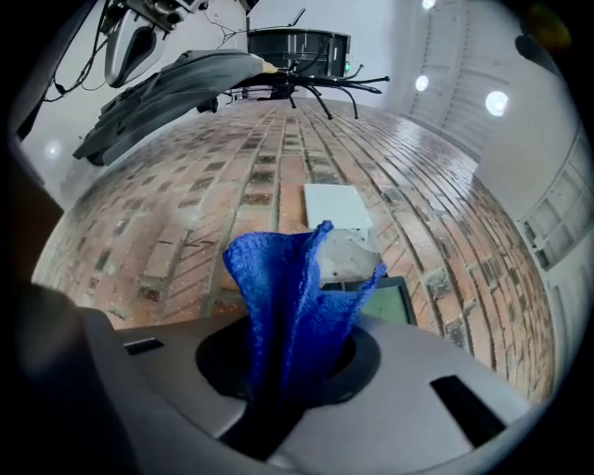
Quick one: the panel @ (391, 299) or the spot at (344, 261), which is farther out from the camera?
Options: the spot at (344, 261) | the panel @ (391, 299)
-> the spot at (344, 261)
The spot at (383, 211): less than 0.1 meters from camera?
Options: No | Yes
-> No
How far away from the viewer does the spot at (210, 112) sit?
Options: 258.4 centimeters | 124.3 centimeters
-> 124.3 centimeters
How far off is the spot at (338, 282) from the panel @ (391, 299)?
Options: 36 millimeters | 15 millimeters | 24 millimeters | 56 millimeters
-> 56 millimeters
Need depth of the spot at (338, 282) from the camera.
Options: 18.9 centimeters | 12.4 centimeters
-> 12.4 centimeters
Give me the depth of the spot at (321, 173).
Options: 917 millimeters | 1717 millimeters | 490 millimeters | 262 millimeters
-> 262 millimeters
